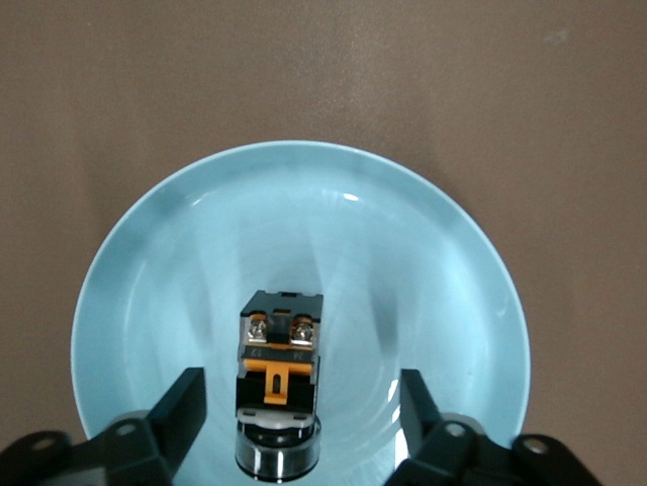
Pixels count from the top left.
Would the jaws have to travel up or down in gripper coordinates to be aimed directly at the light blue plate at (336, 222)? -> up
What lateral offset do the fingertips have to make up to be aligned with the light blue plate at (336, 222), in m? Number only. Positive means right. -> +0.014
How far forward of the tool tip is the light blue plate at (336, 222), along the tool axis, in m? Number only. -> 0.007
